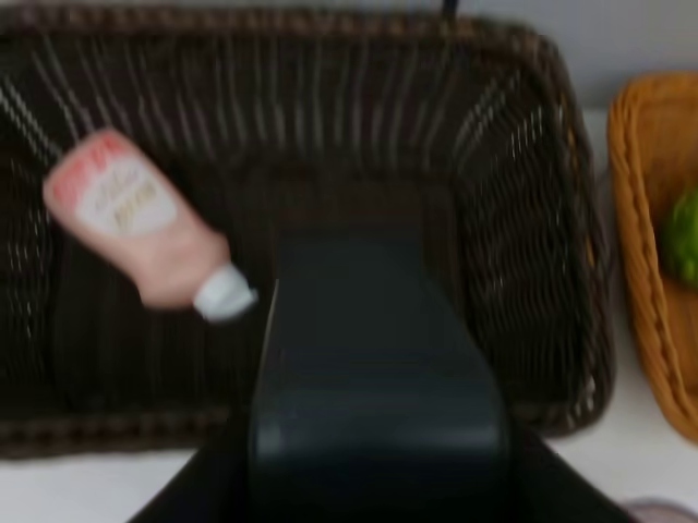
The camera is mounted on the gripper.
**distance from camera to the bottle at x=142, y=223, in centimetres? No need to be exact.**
34 centimetres

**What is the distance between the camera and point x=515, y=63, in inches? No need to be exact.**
13 inches

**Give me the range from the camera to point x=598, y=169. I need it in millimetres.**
405 millimetres

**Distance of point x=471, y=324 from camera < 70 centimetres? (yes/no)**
yes

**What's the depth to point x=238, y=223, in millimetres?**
378 millimetres

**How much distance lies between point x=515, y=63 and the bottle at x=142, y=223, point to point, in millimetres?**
203 millimetres

